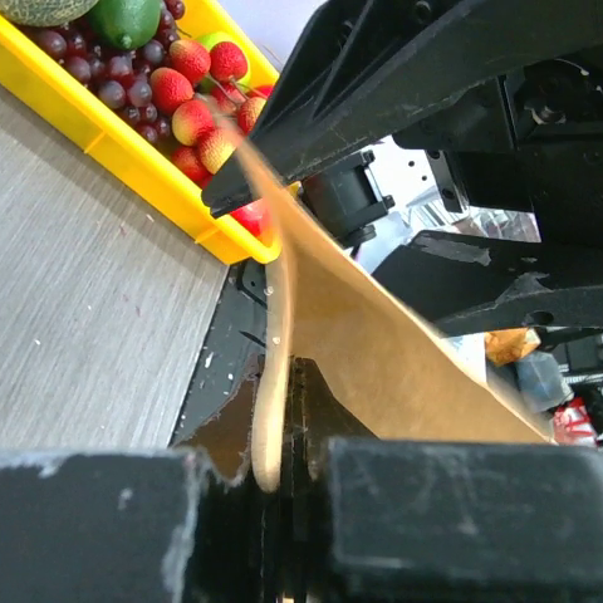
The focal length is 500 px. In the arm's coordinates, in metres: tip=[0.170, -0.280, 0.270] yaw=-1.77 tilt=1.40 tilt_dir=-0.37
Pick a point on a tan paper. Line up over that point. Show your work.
Tan paper: at (388, 369)
Going straight down, the gripper lands at: (282, 364)
Gap right in the picture ~ 0.005 m
Gap up in the picture ~ -0.009 m
Picture right, in the arm's axes = (cos(yaw), sin(yaw)) = (cos(-1.77), sin(-1.77)) = (-0.198, -0.980)
Picture up, in the arm's axes = (-sin(yaw), cos(yaw)) = (0.980, -0.198)
Move = gap right * picture right + gap up * picture up = 0.005 * (-0.198, -0.980) + (-0.009) * (0.980, -0.198) = (-0.010, -0.003) m
Goal = tip + move = (0.170, -0.280) + (-0.010, -0.003) = (0.160, -0.283) m
Length of the move = sqrt((-0.010)**2 + (-0.003)**2) = 0.010 m
Already lined up (within 0.02 m)? 0.010 < 0.02, so yes
